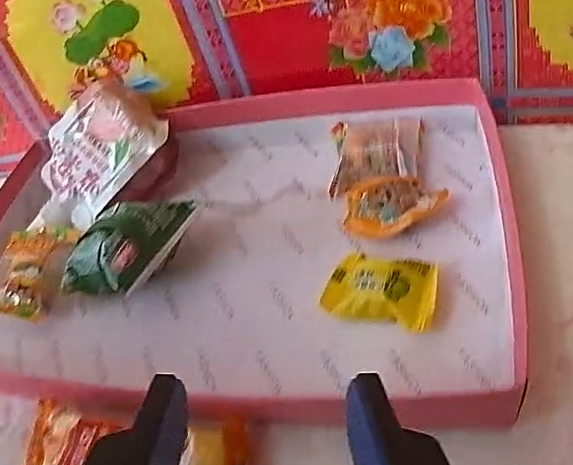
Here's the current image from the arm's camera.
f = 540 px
Seen from the camera, of pixel (229, 341) and pixel (341, 408) the further one is pixel (229, 341).
Pixel (237, 461) lies at roughly 7 in from the camera.
From where the picture was taken, pixel (139, 65) is about 12 in away.
The range from the camera to pixel (230, 5) is 10 in.
The distance from the camera to pixel (523, 343) comes out to 6 in.
